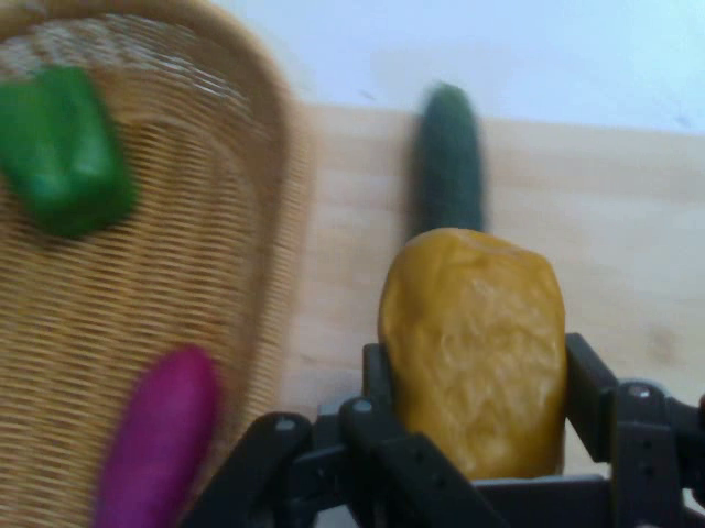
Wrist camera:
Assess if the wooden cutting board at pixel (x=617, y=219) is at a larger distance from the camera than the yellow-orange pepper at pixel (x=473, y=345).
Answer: Yes.
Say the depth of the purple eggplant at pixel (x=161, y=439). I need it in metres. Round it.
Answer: About 0.30 m from the camera.
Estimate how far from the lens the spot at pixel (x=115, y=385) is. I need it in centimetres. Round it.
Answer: The spot at pixel (x=115, y=385) sits about 36 cm away.
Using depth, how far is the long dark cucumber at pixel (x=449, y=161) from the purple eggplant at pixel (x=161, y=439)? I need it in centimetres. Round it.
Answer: About 21 cm apart.
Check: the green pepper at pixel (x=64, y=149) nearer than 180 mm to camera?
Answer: No.
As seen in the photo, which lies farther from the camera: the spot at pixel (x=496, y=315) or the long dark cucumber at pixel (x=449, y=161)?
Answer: That would be the long dark cucumber at pixel (x=449, y=161).
